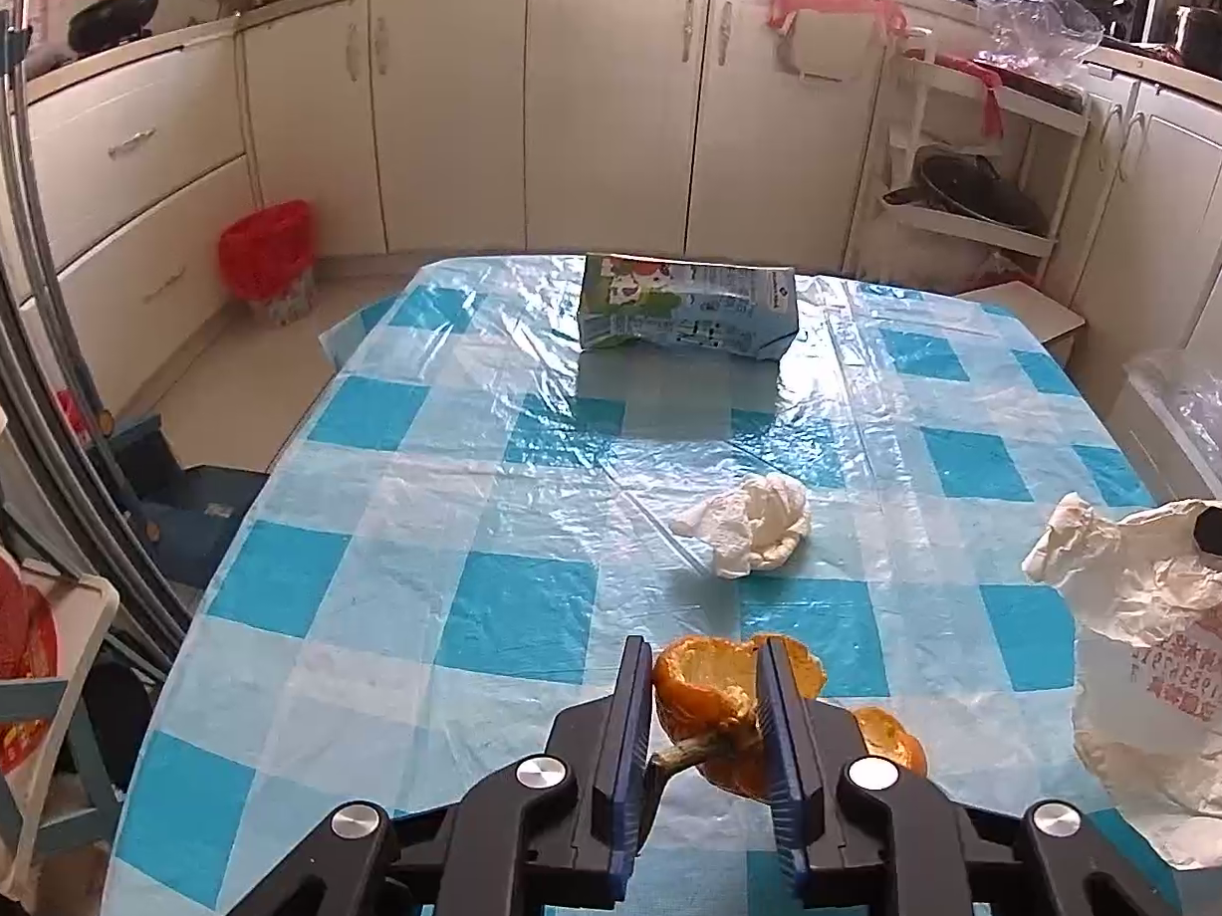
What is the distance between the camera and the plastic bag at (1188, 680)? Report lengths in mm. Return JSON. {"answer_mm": 165}
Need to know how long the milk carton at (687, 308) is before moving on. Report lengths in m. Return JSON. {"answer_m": 0.123}
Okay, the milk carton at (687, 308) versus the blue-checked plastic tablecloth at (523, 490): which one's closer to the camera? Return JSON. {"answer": "blue-checked plastic tablecloth"}
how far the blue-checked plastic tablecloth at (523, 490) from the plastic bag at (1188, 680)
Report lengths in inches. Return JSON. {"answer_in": 11.4}
